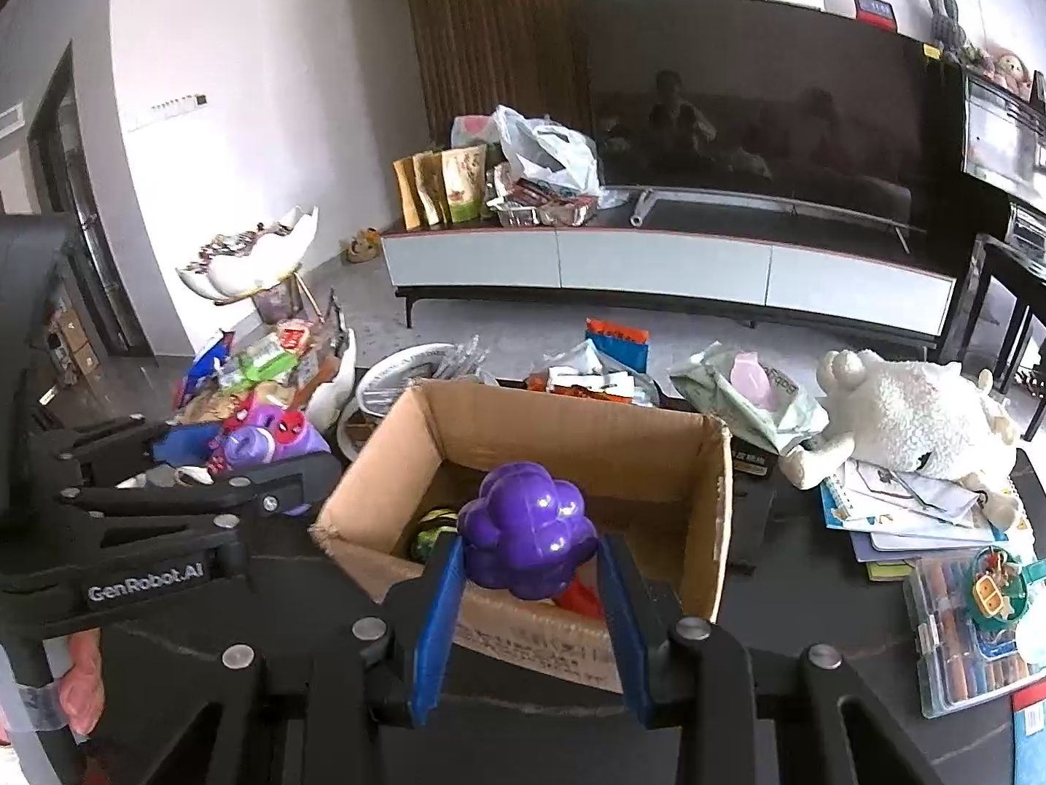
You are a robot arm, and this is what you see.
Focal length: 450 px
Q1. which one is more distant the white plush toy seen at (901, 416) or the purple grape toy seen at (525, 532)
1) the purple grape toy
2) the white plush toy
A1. 2) the white plush toy

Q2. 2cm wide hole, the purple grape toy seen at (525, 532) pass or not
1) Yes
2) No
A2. 2) No

